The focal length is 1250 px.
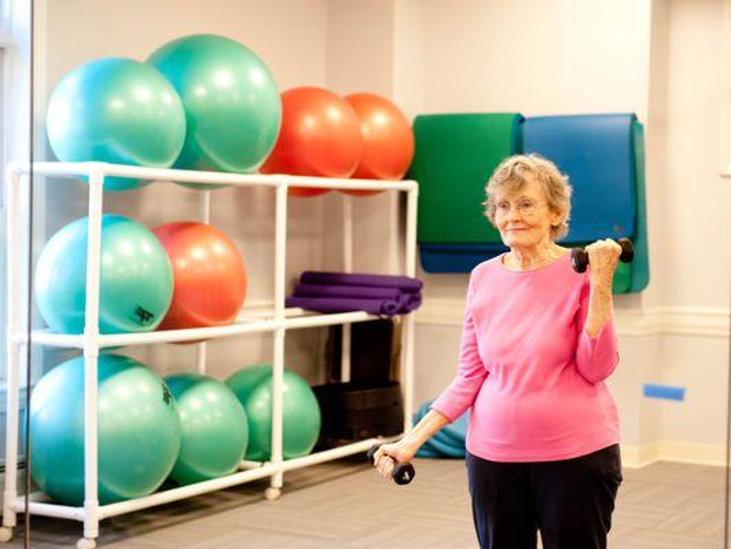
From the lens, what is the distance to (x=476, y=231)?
4812 millimetres

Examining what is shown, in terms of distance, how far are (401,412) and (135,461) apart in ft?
4.96

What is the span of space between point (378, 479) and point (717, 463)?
1.15m

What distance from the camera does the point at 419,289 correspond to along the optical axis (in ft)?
16.2

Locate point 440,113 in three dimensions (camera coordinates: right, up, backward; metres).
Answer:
(0.30, 0.65, -5.06)

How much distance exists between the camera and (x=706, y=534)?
3.65 metres

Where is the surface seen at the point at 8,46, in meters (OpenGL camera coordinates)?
(-0.65, 0.42, -2.29)

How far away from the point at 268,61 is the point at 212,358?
1.25 metres

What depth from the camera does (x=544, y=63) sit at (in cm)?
481

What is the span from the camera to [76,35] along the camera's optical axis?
4.16m

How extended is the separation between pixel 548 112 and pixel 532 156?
2.64 m

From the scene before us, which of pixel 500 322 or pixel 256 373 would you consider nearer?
pixel 500 322

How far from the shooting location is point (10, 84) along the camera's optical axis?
7.76 feet

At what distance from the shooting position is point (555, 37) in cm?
477

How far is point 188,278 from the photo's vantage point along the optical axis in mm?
3942

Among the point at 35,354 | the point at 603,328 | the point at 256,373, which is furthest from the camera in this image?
the point at 256,373

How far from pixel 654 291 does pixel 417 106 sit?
49.5 inches

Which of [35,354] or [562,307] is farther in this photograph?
[35,354]

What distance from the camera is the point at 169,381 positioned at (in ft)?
13.6

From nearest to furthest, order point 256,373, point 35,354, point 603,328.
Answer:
point 603,328, point 35,354, point 256,373

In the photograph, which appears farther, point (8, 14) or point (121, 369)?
point (121, 369)

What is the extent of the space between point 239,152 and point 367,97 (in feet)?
3.29

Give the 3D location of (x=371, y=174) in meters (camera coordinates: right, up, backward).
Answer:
(0.02, 0.39, -4.90)
